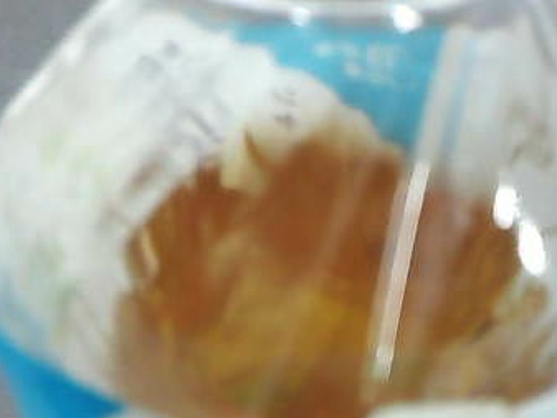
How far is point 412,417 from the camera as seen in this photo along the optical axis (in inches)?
3.58

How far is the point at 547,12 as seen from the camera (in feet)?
1.34

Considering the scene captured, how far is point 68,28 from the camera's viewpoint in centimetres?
47.8

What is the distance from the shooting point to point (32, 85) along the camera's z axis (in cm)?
45.0

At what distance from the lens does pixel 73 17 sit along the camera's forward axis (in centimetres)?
48.2

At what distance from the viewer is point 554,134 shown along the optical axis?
0.37m
